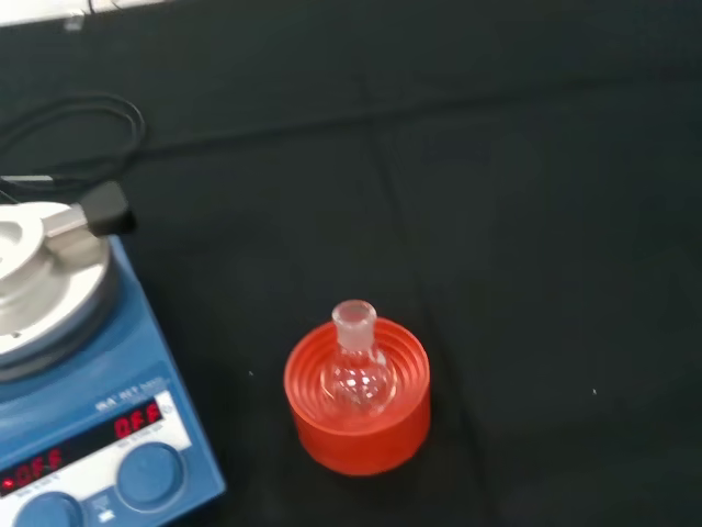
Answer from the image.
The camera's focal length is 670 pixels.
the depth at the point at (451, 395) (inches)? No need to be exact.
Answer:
About 19in.
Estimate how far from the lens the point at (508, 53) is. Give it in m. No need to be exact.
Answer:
About 0.77m.
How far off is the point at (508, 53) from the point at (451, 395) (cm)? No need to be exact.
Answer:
About 46cm.
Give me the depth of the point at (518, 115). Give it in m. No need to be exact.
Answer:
About 0.69m.
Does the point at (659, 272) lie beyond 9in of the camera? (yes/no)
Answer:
Yes.
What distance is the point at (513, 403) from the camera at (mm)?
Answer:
About 469mm.
